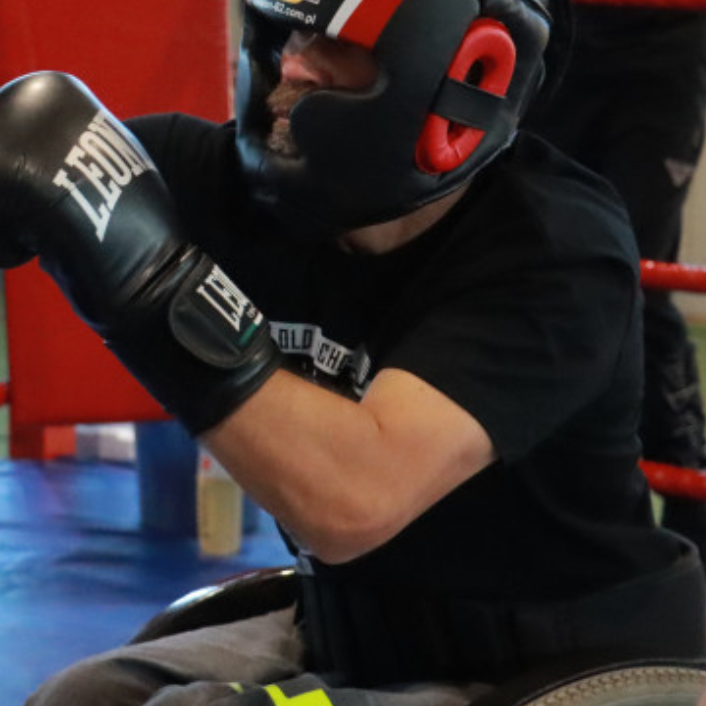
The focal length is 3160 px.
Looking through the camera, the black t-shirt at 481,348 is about 2.585 m away.
